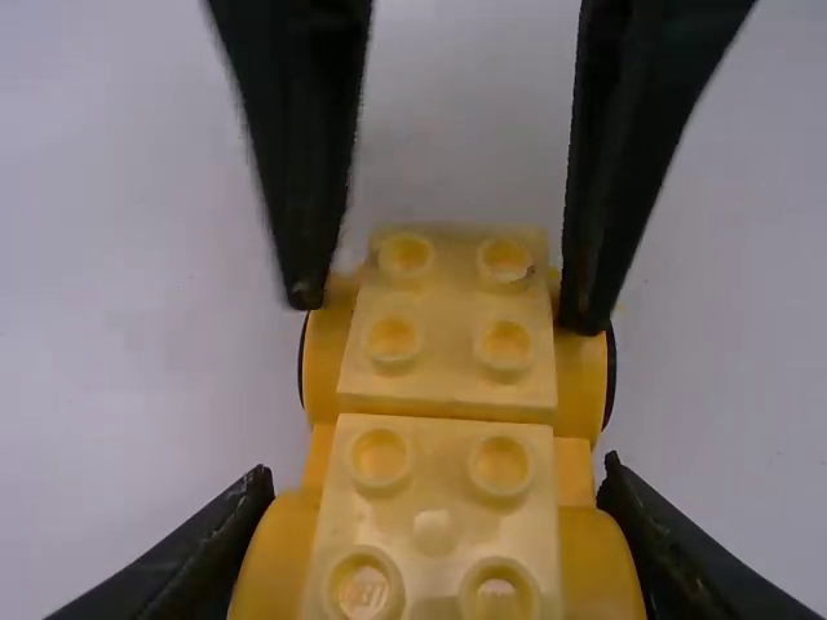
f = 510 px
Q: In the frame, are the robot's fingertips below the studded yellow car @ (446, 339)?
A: Yep.
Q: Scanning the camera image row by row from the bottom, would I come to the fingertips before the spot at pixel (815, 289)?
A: Yep.
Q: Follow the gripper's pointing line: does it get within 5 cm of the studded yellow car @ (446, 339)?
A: Yep.
